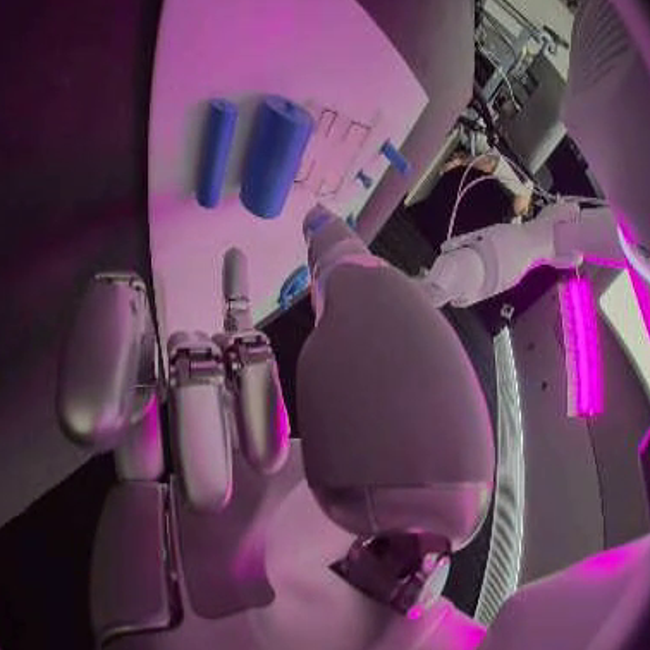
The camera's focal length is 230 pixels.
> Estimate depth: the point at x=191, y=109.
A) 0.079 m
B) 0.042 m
A
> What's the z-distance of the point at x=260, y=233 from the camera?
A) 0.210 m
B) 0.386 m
A
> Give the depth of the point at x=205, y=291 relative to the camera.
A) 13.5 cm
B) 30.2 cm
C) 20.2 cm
C
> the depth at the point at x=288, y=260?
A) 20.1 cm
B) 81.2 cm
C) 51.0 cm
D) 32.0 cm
D
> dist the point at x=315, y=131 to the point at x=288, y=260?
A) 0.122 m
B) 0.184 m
B
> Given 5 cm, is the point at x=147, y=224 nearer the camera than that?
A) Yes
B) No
B
